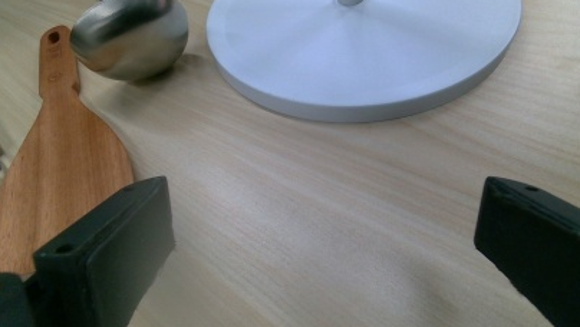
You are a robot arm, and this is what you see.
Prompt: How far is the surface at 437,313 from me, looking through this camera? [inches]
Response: 4.5 in

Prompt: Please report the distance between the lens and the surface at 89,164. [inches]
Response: 6.8 in

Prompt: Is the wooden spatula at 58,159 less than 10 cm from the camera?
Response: no

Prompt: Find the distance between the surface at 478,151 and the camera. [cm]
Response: 14.8 cm

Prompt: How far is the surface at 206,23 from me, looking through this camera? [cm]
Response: 24.5 cm

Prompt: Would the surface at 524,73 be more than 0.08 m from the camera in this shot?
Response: yes

